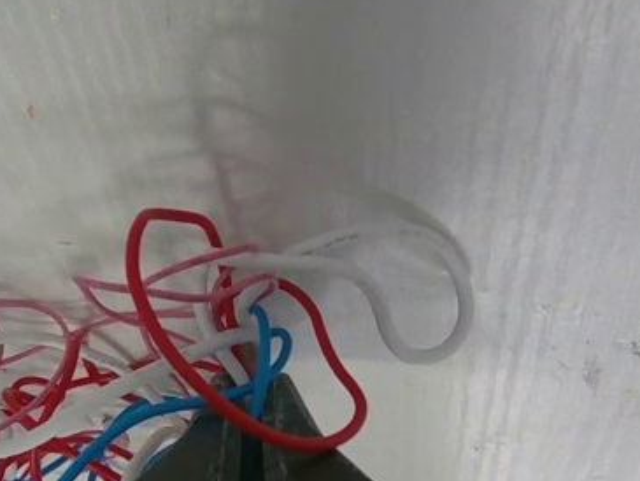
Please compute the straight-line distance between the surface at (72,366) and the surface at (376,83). about 9 centimetres
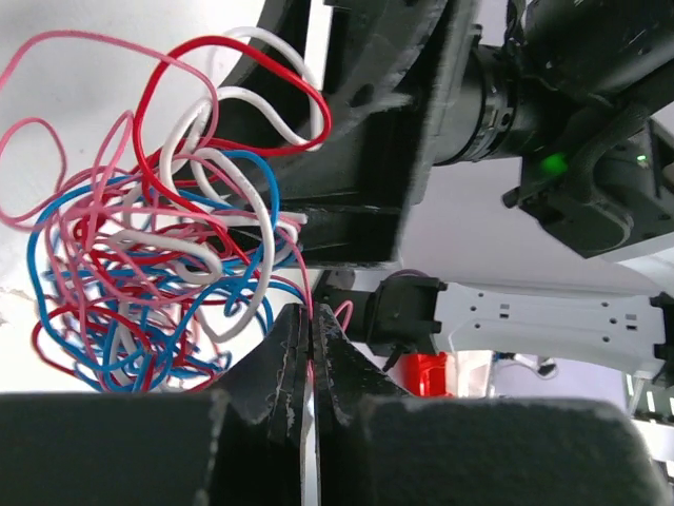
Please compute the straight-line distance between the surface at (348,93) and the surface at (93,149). about 19 centimetres
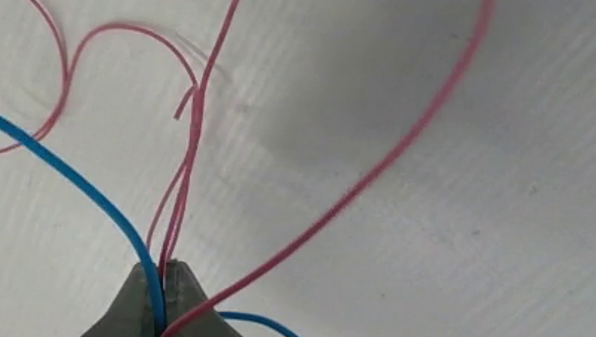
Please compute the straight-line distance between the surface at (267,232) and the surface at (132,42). about 7 centimetres
